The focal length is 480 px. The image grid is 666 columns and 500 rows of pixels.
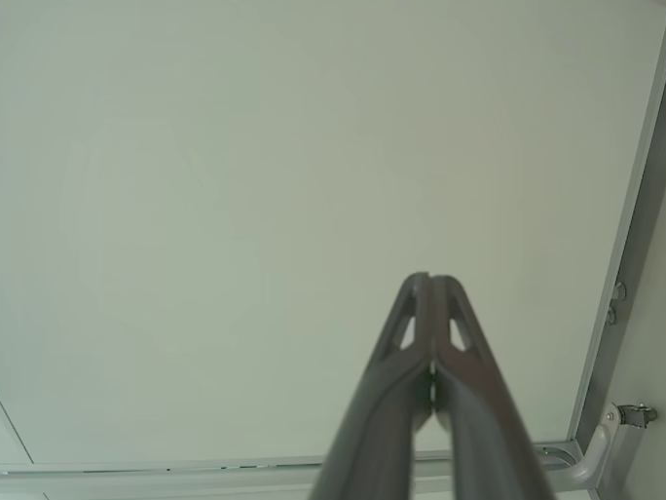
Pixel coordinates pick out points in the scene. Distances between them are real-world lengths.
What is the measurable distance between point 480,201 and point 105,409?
86.4 cm

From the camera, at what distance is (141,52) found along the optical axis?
70.8 centimetres

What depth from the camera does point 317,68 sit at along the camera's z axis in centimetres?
69.1

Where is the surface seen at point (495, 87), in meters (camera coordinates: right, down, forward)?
(0.236, -0.238, 0.668)

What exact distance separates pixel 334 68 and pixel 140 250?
446mm

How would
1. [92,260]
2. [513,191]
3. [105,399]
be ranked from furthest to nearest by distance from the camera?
[105,399] > [92,260] > [513,191]

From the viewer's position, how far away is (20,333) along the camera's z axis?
97.6 cm

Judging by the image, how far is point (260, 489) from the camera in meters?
0.95

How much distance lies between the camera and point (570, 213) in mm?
746

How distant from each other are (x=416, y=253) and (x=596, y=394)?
1.786 feet

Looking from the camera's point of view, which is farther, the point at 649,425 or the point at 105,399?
the point at 105,399

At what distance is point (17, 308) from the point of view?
0.95m

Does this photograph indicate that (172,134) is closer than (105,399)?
Yes

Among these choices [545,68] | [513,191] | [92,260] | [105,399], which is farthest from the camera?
[105,399]

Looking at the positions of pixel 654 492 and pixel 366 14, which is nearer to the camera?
pixel 366 14

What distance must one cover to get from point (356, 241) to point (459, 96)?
28.7 centimetres

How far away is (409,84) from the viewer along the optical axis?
684mm

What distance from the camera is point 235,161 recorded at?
2.526 ft

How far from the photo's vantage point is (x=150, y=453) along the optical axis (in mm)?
1116

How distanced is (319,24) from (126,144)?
0.34m

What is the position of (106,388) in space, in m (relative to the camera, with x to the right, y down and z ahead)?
(-0.443, 0.275, 1.028)

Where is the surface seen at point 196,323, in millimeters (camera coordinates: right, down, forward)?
(-245, 135, 928)

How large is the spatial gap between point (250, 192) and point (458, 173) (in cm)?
33.2
